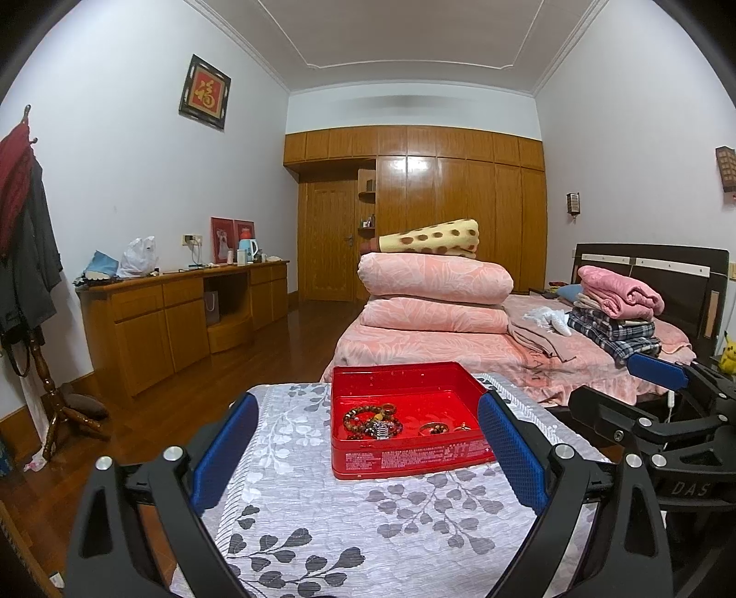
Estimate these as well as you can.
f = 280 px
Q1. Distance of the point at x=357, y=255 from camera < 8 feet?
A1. No

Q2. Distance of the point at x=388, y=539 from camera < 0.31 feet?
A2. No

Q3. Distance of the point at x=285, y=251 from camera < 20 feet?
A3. Yes

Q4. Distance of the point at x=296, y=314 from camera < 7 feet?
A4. No

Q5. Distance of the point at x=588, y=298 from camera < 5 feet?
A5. Yes

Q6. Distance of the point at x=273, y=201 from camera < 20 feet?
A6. Yes

